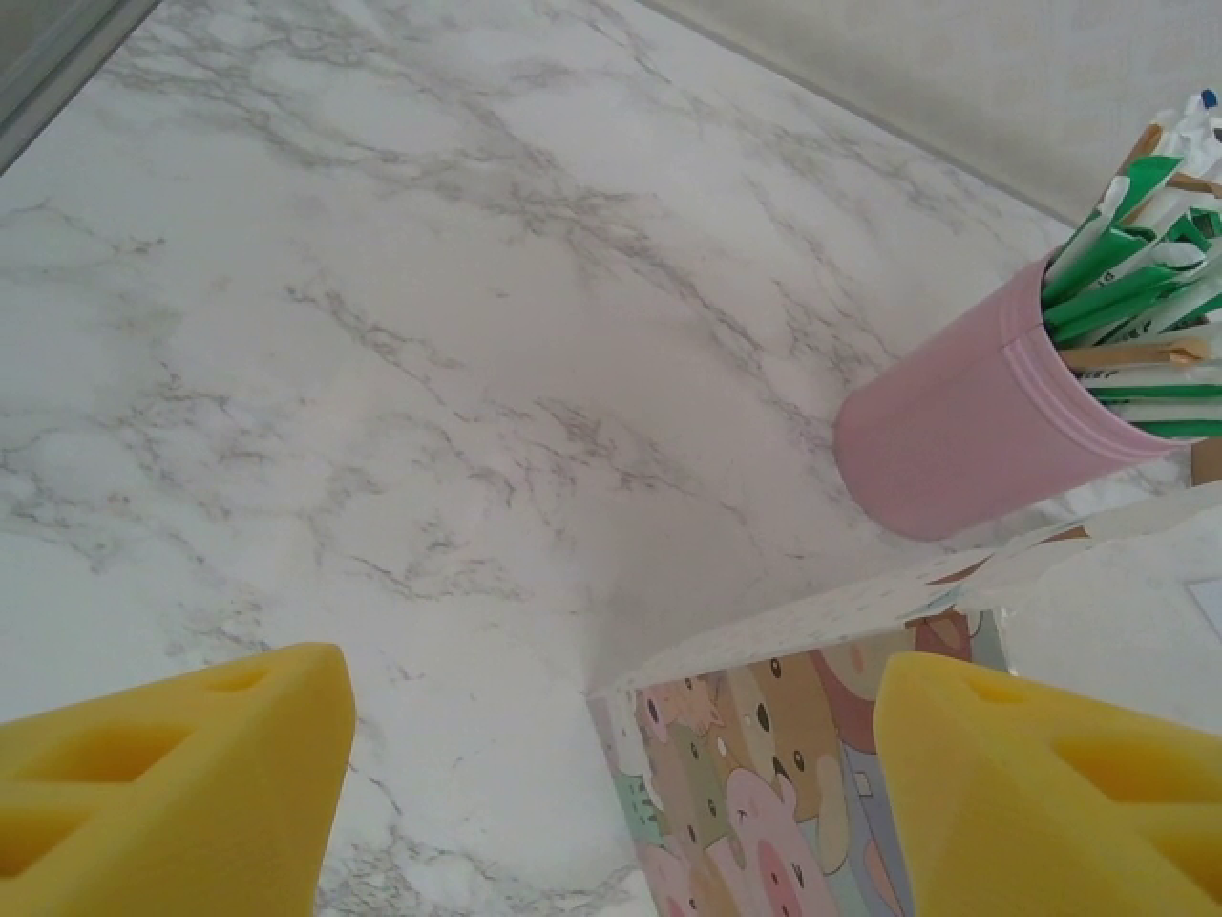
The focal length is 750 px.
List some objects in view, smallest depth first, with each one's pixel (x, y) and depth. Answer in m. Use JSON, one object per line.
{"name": "cartoon animal print box", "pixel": [758, 788], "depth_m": 0.209}
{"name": "wooden stick", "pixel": [1190, 350], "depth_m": 0.246}
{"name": "green and white packet", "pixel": [1188, 304], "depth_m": 0.258}
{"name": "green and white packet", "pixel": [1173, 409], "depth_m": 0.280}
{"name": "green and white packet", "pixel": [1085, 319], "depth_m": 0.285}
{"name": "green and white packet", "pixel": [1114, 379], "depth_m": 0.287}
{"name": "pink cup", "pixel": [984, 421], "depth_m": 0.345}

